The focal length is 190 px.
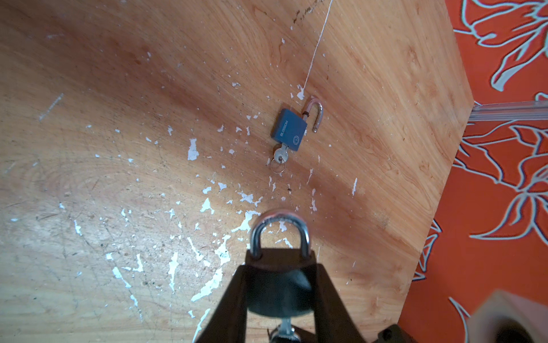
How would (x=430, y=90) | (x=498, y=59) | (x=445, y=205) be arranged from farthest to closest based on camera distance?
(x=445, y=205) > (x=498, y=59) > (x=430, y=90)

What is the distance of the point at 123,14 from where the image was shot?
5.68 inches

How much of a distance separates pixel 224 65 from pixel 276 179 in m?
0.13

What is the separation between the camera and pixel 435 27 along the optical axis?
39.0 cm

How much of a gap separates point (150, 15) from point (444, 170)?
0.68m

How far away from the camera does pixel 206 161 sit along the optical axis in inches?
7.53

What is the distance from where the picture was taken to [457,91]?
1.623 ft

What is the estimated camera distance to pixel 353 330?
0.06 m

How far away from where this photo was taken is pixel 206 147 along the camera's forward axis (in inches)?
7.46

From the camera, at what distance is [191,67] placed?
0.17 meters

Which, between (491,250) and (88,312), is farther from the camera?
(491,250)

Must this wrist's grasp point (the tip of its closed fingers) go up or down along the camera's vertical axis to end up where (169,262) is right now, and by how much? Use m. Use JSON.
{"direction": "down", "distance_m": 0.038}

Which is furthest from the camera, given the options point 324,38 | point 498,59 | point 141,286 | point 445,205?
point 445,205

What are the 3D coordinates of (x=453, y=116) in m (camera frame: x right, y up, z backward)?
(0.456, 0.117, -0.502)

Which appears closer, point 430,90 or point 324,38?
point 324,38

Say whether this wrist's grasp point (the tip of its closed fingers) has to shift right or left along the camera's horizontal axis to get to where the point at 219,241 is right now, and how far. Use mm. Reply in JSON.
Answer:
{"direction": "left", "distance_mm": 64}

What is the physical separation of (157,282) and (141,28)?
0.21 metres

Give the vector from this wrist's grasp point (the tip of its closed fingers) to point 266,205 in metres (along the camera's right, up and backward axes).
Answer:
(-0.014, 0.004, -0.142)

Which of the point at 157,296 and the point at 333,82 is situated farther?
the point at 333,82

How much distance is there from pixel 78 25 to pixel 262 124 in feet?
0.51

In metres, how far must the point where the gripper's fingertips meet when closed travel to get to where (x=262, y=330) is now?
0.23

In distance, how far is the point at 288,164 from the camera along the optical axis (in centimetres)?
24.5

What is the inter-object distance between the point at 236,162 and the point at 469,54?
64.8cm

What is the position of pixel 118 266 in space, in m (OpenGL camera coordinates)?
(-0.138, -0.082, -0.165)

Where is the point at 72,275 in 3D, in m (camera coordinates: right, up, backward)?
(-0.162, -0.081, -0.150)

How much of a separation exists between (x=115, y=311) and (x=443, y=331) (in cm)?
70.6

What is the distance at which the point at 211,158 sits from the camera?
194 millimetres
